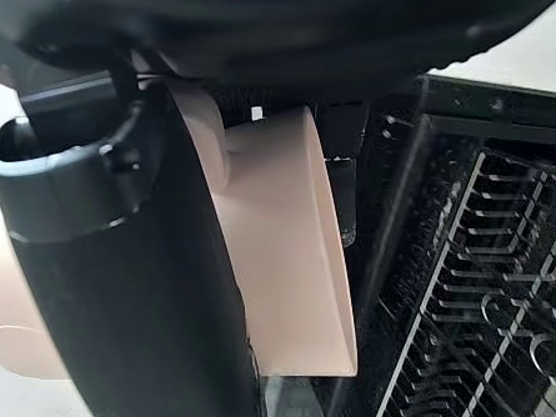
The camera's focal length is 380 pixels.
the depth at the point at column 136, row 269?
Somewhere near 6.5 cm.
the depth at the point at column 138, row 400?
Somewhere near 7.6 cm.
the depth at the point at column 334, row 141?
Somewhere near 13.1 cm.
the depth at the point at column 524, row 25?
Somewhere near 5.8 cm.
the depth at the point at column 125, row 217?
Somewhere near 6.0 cm.
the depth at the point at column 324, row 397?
Somewhere near 38.0 cm.
